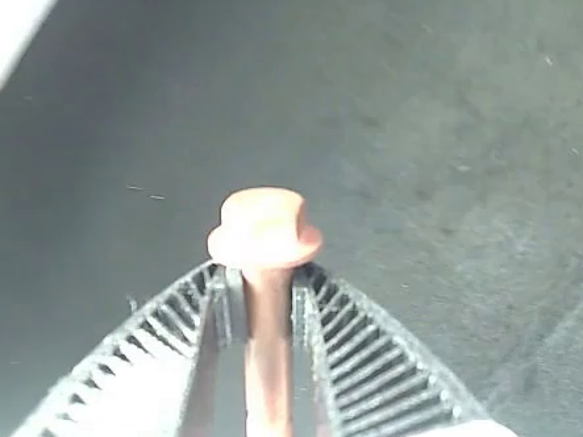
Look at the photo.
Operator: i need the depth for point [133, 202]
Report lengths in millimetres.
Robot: 292
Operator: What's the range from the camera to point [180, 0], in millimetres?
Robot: 276
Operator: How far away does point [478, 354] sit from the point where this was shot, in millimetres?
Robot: 236
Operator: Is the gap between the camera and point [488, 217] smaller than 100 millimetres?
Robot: No
